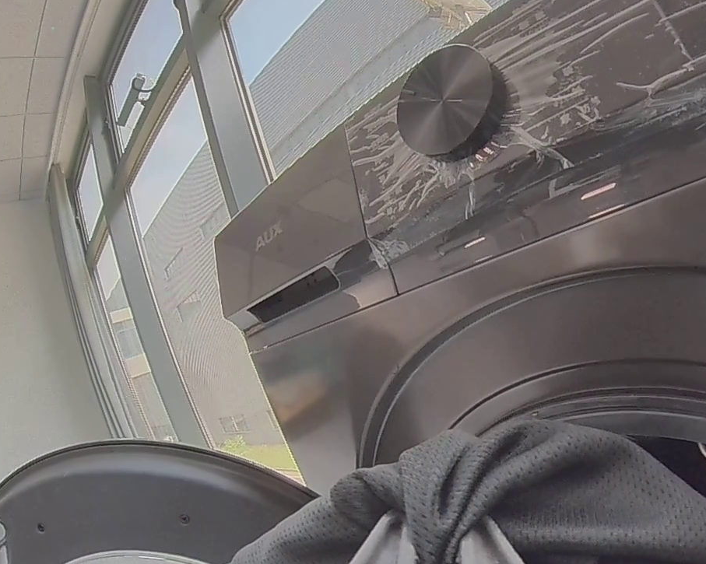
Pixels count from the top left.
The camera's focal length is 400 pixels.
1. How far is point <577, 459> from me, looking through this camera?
7.3 cm
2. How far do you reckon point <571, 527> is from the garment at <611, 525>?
0.9 cm
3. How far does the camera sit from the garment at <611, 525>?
6.5 cm
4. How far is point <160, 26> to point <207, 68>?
82.5 cm
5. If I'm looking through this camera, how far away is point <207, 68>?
137.0 cm
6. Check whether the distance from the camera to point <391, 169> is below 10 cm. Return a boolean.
False
